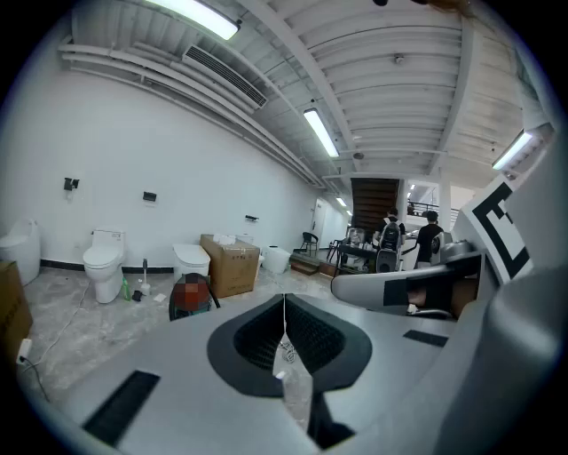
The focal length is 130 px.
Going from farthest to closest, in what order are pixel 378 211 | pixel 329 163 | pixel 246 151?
1. pixel 378 211
2. pixel 329 163
3. pixel 246 151

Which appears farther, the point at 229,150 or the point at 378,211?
the point at 378,211

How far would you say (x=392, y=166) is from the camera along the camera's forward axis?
2370 millimetres

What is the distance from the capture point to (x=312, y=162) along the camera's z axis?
10.898ft

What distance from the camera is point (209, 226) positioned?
2.033m

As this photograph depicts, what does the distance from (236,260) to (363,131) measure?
112.95 inches

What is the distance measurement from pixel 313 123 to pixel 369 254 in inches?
99.23

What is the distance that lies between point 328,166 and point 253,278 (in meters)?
3.212

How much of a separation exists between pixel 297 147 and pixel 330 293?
3117mm

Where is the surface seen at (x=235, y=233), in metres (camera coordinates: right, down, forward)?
(-0.876, 0.069, 2.441)

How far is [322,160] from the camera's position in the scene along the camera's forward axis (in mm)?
3136

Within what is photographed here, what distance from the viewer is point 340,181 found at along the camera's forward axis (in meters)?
3.771

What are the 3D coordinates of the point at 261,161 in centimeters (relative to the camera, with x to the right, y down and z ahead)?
(-43.7, -142.1, 260.0)

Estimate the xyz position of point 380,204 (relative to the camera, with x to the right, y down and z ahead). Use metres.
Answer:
(2.884, -0.731, 3.423)

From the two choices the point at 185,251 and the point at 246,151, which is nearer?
the point at 185,251

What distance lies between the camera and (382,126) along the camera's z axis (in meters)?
1.555

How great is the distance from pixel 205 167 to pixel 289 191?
219.1 cm

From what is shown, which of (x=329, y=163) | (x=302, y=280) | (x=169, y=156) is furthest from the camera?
(x=329, y=163)

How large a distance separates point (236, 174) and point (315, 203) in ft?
10.602

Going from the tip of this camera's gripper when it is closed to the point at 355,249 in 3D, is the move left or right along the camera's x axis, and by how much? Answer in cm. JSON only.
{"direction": "right", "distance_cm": 147.7}

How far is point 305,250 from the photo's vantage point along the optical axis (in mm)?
4582

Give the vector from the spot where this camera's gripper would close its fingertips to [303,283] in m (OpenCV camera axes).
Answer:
(0.383, 0.977, 2.320)

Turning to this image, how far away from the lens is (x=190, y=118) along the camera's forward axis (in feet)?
4.612

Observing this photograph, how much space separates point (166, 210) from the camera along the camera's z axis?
148.8cm

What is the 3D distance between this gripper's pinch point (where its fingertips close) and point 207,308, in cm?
108.9

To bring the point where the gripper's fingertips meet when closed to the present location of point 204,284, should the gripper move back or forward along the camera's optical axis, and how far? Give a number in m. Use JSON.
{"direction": "forward", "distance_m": 0.818}

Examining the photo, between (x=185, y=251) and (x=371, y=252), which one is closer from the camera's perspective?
(x=185, y=251)
